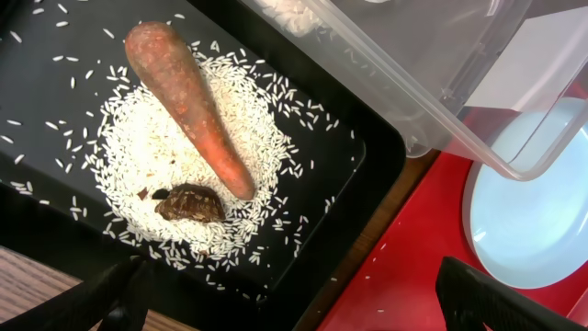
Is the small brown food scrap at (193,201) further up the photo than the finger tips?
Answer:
yes
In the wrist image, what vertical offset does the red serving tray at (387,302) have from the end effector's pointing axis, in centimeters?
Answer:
16.2 down
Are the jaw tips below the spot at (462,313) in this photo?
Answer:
no
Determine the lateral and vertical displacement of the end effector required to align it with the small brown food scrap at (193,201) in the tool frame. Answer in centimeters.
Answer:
6.6 to the left, 3.5 down
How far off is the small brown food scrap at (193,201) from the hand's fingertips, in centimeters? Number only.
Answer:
12.2
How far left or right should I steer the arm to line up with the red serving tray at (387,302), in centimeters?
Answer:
8.6 to the right
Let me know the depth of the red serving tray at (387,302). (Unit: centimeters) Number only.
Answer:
27.5
